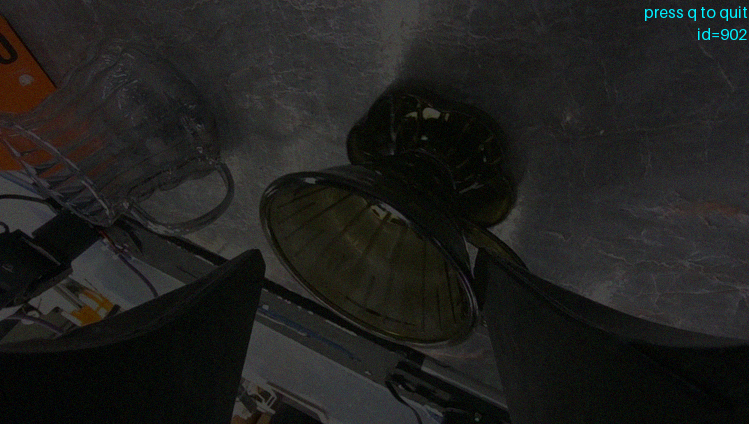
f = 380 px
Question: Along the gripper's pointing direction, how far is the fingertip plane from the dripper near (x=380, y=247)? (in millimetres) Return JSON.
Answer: {"value_mm": 23}

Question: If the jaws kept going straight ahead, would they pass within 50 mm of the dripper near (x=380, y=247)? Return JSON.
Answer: {"value": true}

